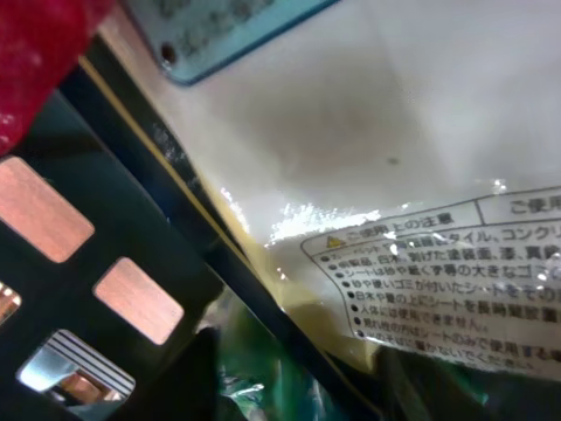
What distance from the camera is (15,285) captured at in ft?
0.268

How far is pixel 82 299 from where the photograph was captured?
0.293 ft

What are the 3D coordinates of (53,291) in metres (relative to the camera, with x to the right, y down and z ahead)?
(-0.050, 0.018, 0.086)

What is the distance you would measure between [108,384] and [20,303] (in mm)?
28

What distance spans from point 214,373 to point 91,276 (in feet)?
0.119

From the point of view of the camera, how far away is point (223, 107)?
3.17 inches

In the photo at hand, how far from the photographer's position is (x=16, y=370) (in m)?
0.082

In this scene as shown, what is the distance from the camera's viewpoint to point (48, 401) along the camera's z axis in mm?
85

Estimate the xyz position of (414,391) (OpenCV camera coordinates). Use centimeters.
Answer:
(2.5, 3.3, 6.8)

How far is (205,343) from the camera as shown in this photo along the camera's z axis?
8.5cm

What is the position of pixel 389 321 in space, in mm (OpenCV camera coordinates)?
(27, 27, 93)

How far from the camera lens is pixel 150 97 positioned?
8.2 centimetres

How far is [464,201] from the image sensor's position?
0.074 meters

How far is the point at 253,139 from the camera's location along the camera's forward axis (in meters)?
0.084
